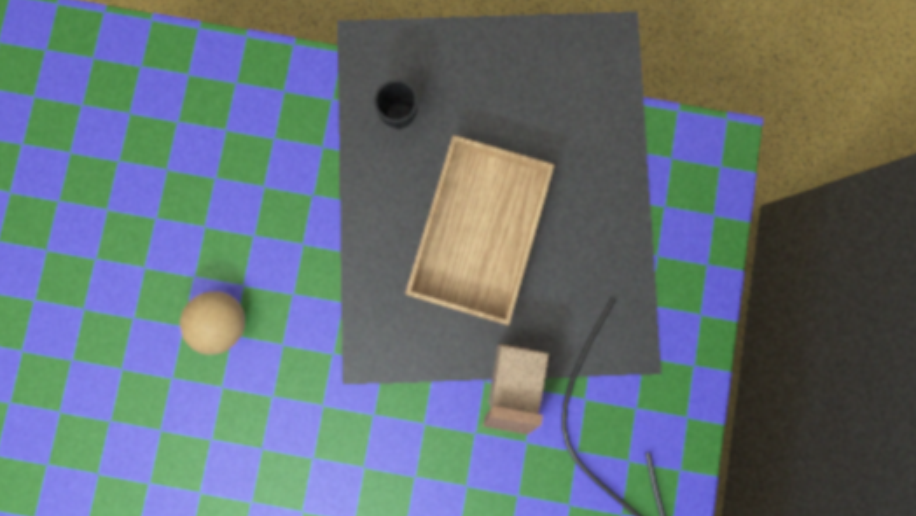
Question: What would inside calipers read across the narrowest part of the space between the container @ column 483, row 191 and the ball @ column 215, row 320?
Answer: 0.174m

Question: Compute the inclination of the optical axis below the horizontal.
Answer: 87 degrees

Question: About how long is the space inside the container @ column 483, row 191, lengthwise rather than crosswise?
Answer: 0.170m

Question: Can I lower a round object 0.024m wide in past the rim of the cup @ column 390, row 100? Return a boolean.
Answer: true

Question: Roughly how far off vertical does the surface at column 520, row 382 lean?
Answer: 90 degrees

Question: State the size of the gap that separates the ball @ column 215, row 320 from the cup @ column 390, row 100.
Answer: 0.247m

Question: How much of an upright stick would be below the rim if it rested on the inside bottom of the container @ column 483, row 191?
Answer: 0.038m

